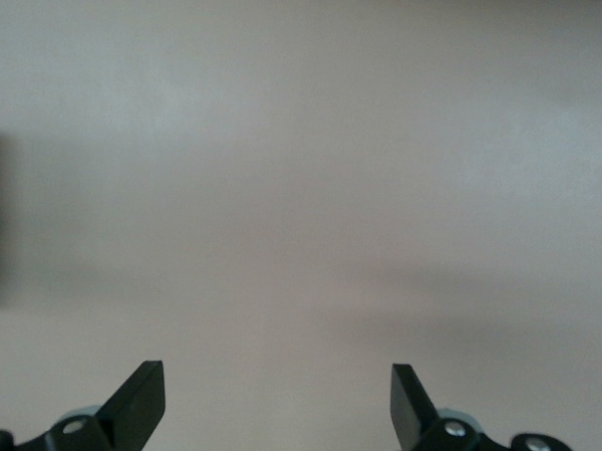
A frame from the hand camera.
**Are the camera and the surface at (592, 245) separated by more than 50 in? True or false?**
false

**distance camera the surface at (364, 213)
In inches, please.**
roughly 20.9 in

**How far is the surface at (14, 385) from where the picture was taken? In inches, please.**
roughly 22.4 in

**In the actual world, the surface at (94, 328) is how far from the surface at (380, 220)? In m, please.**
roughly 0.438 m

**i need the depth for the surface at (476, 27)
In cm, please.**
roughly 49.6 cm

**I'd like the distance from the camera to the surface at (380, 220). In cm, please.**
roughly 53.1 cm

